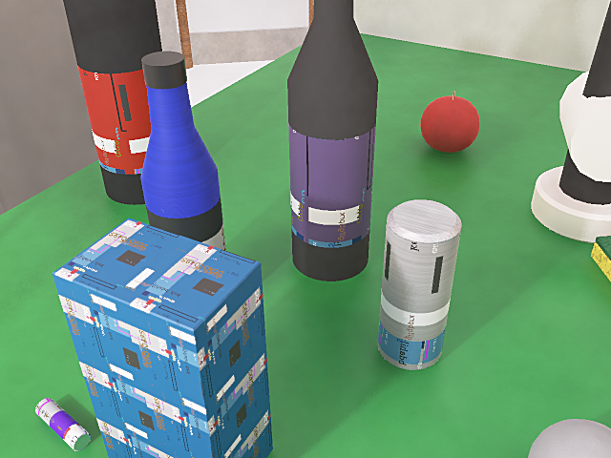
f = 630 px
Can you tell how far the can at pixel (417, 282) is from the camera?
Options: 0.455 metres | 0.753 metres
0.455 metres
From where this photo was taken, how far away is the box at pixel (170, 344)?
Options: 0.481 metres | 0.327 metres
0.327 metres
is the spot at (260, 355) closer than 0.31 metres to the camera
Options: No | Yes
No
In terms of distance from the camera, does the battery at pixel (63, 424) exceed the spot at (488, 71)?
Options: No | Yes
No
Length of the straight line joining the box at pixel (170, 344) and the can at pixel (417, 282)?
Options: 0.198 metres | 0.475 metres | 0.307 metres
0.198 metres
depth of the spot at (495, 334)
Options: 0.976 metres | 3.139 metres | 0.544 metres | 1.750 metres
0.544 metres
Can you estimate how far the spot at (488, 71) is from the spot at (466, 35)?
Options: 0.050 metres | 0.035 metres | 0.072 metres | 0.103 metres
0.103 metres
